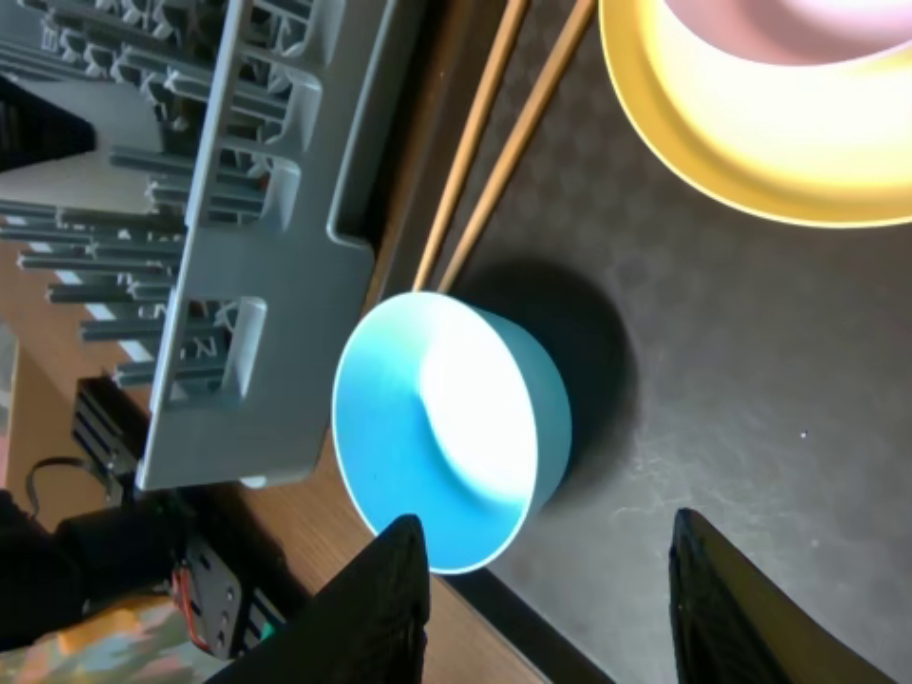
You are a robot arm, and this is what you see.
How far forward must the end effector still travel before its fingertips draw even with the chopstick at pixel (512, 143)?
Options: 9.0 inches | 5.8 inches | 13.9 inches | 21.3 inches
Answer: 9.0 inches
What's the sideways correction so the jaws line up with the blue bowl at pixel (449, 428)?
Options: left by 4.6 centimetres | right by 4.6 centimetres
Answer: left by 4.6 centimetres
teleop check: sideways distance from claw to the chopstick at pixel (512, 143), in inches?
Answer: Left by 0.5 inches.
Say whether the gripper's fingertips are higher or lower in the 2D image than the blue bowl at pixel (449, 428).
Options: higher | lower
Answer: lower
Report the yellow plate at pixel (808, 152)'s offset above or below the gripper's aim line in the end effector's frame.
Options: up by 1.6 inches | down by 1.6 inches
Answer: up by 1.6 inches
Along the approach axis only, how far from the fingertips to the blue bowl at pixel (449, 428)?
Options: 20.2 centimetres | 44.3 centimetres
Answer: 20.2 centimetres
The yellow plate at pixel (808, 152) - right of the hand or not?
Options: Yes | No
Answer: Yes
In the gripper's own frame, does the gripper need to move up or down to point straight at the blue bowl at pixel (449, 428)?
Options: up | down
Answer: down
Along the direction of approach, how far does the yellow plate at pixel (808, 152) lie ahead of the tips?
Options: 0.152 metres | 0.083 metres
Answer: 0.152 metres
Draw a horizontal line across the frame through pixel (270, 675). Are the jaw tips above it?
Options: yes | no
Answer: yes
